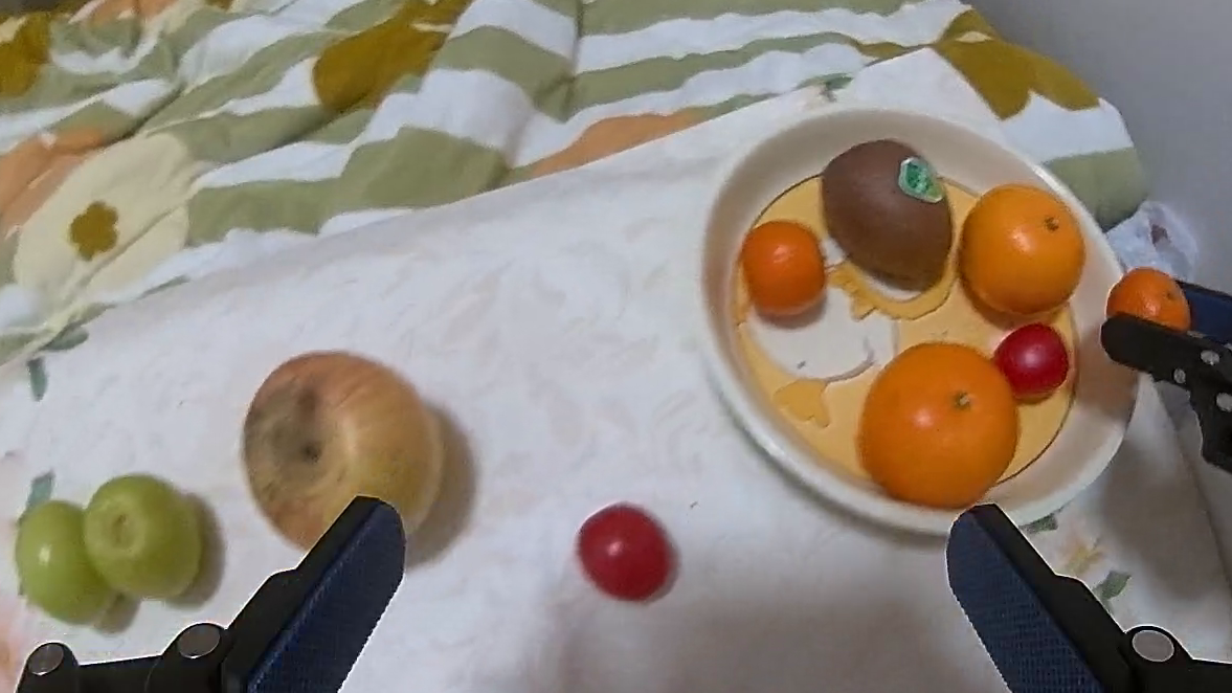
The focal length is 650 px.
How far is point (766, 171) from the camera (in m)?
0.279
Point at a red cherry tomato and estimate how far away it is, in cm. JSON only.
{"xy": [1031, 358], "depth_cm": 23.1}
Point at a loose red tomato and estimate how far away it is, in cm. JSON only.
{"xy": [624, 551], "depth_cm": 19.8}
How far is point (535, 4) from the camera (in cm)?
59.7
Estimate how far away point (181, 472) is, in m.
0.219
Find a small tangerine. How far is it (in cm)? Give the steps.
Position in the image: (782, 267)
Endpoints: (769, 222), (797, 317)
Size in the image = √((797 - 769)² + (317 - 222)²) = 99 px
True size ≈ 3.8 cm
Depth = focal length × true size / size in the image = 650 × 3.8 / 99 = 24.9 cm
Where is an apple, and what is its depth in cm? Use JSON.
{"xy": [337, 443], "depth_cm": 17.5}
